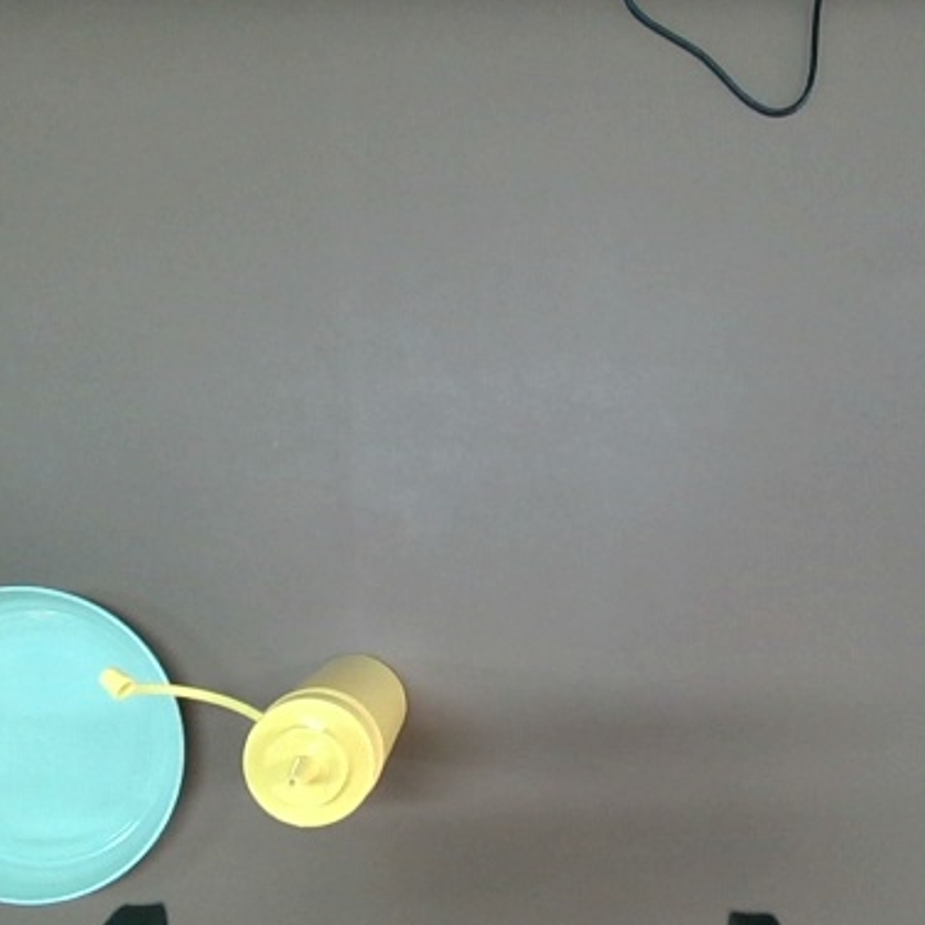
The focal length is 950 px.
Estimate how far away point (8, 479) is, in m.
0.598
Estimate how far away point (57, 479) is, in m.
0.598
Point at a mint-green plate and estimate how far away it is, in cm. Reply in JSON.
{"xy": [25, 783], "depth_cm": 60.0}
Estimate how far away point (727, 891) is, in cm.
60.9
